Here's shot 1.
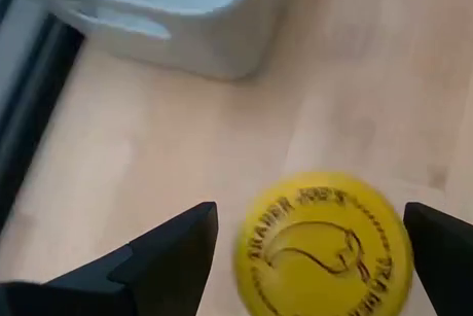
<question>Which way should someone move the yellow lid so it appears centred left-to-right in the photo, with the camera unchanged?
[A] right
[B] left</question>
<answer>B</answer>
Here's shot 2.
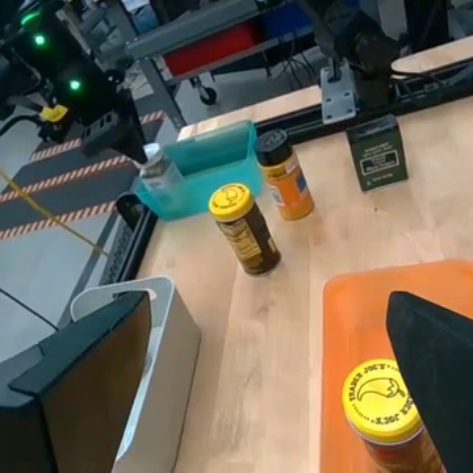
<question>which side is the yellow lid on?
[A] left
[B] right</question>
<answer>B</answer>
